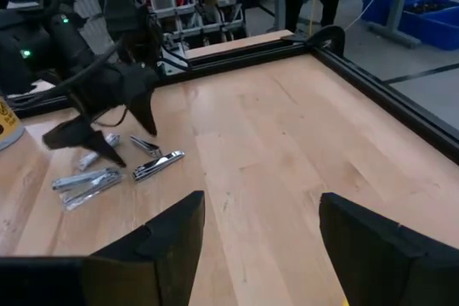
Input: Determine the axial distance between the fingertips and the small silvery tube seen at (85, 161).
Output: about 11.6 inches
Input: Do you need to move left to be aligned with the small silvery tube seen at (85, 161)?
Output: yes
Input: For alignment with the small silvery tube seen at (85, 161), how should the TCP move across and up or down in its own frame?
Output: 9.5 inches to the left / 4.1 inches down
